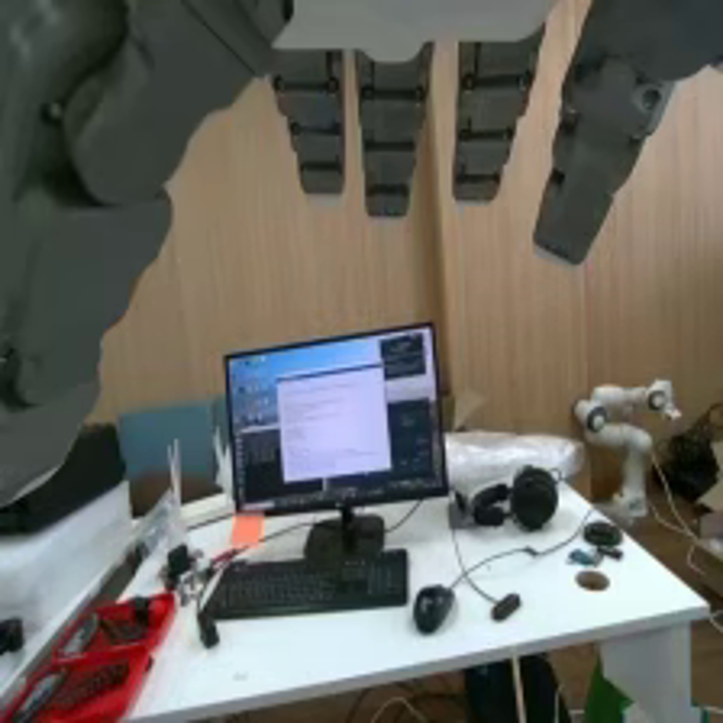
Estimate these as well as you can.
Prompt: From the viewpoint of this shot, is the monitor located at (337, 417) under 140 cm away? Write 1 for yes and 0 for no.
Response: 1

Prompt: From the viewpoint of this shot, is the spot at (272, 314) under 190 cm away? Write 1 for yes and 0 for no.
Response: 0

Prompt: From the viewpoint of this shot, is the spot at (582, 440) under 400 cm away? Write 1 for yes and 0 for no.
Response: 1

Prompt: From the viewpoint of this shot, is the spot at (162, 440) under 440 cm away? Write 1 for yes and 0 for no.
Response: 1

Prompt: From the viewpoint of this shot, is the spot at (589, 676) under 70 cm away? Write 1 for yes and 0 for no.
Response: 0

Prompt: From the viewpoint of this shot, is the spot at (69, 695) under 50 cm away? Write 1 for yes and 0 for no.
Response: 0

